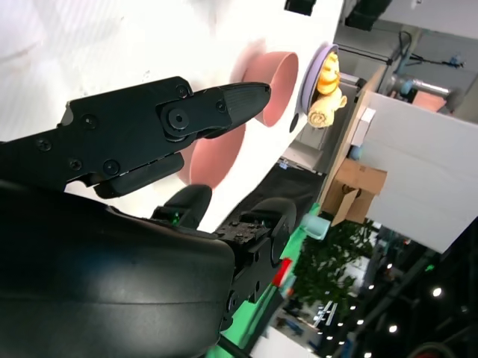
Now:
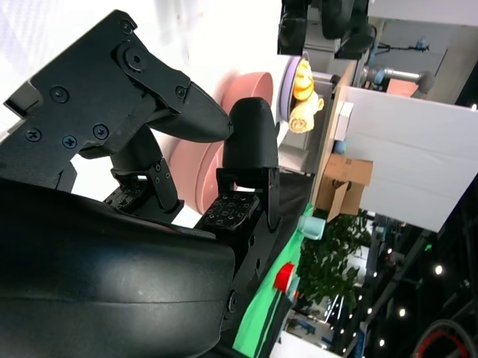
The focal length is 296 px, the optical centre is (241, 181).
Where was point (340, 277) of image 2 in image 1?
[336, 283]
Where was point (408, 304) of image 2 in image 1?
[401, 322]
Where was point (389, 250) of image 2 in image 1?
[389, 265]
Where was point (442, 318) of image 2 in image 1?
[433, 340]
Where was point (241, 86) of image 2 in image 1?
[265, 64]
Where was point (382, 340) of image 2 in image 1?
[368, 353]
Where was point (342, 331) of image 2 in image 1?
[329, 338]
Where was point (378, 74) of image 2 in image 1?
[406, 84]
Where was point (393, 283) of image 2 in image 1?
[388, 299]
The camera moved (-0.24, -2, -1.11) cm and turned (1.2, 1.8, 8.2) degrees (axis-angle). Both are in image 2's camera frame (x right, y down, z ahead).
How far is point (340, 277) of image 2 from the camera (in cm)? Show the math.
In image 1: (336, 283)
Lens distortion: small
With the camera's turn undone = (336, 283) rotated by (-1.2, -1.8, -8.2) degrees = (340, 275)
Parallax in y = 275 - 277 = -2 px, too small to triangulate
Depth by eye: about 339.3 cm
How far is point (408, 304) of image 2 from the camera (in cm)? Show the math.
In image 1: (401, 322)
Lens distortion: small
With the camera's turn undone = (401, 322) rotated by (-1.2, -1.8, -8.2) degrees = (409, 304)
Parallax in x = 409 - 408 = 1 px, too small to triangulate
Depth by eye: about 475.0 cm
